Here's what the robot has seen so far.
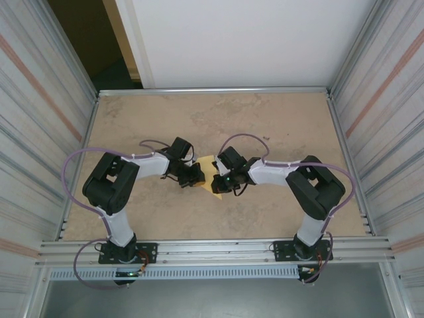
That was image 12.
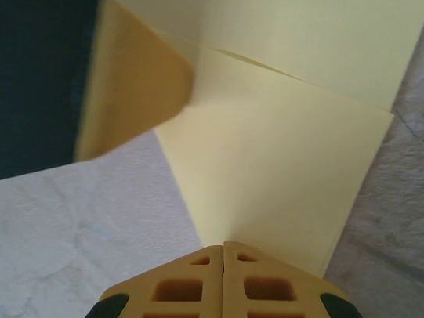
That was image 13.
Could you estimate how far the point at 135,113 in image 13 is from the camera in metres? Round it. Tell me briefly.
Approximately 0.08 m.

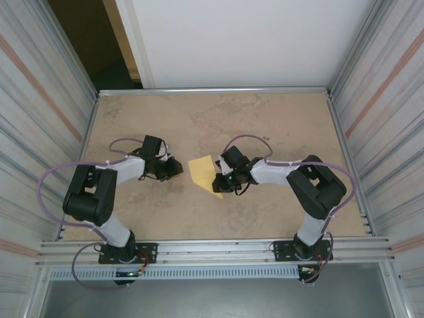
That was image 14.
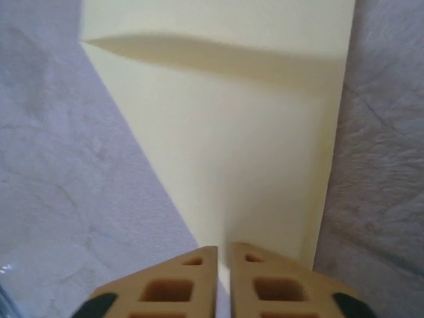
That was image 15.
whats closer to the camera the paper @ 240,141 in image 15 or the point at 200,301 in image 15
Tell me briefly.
The point at 200,301 in image 15 is closer.

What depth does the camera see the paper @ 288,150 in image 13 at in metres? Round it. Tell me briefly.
0.08 m or so.

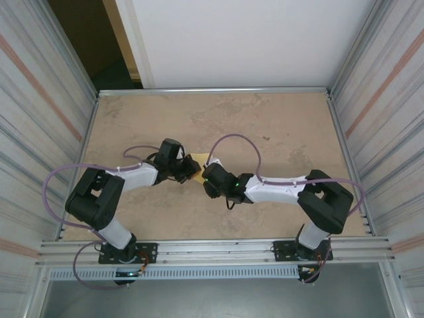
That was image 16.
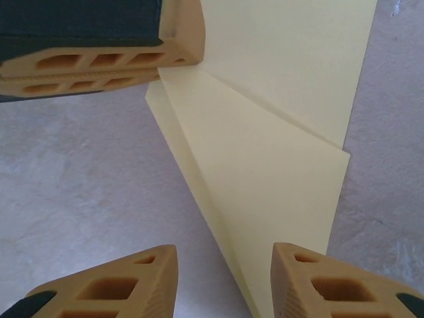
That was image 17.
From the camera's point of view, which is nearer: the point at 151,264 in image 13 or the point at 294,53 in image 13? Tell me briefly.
The point at 294,53 in image 13 sits closer.

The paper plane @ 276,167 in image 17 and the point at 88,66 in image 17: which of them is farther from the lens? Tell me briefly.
Looks like the paper plane @ 276,167 in image 17.

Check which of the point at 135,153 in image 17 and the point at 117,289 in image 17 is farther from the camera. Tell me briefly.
The point at 135,153 in image 17 is the farther one.

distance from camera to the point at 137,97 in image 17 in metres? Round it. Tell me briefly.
Its depth is about 0.16 m.

